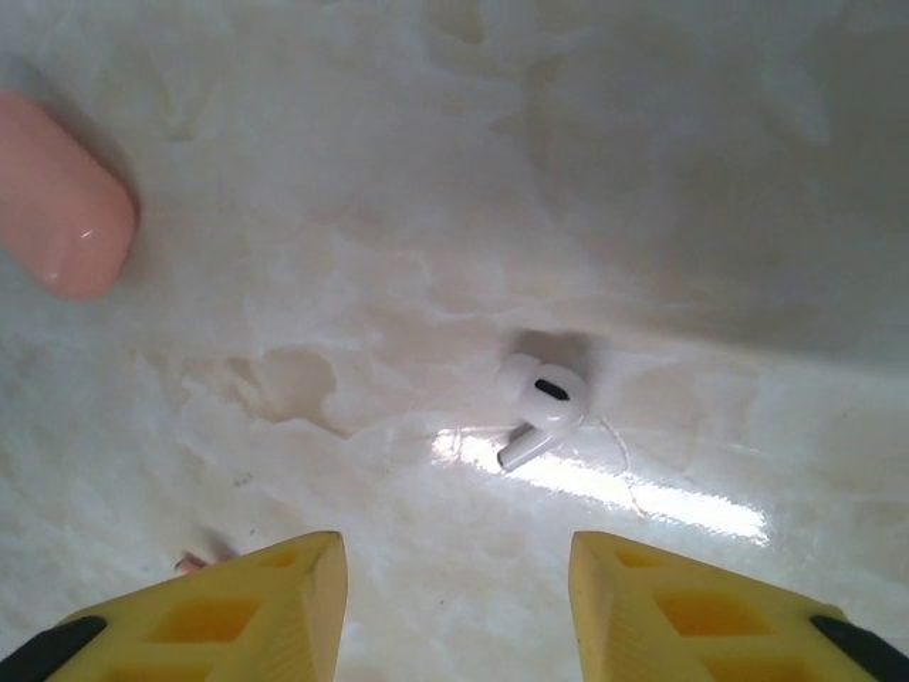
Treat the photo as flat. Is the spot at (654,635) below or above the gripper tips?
Below.

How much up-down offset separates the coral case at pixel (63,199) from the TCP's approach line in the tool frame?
Up: 4 cm.

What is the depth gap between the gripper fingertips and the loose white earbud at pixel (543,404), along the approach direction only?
About 4 cm.

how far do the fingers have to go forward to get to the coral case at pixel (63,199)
About 9 cm.

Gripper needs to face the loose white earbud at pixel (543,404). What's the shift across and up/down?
Right: 2 cm and up: 0 cm.

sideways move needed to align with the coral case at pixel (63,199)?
Left: 11 cm.

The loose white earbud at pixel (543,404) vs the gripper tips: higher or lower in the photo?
Higher.

